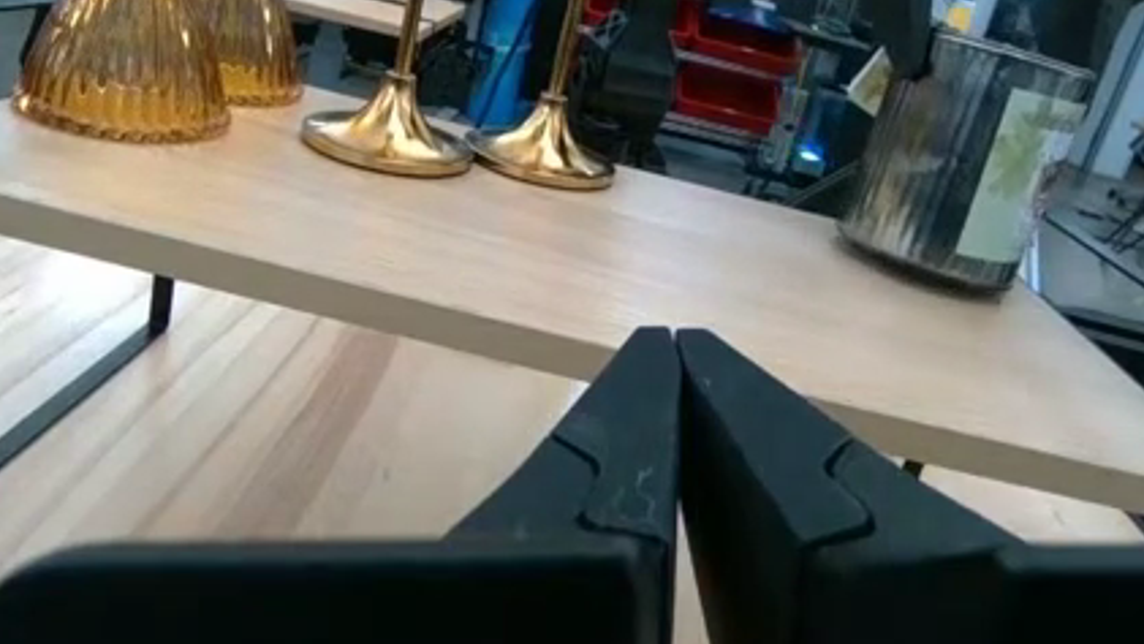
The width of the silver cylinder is 7.1 cm.
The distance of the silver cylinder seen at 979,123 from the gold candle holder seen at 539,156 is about 17.2 cm.
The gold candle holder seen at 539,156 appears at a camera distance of 36.8 cm.
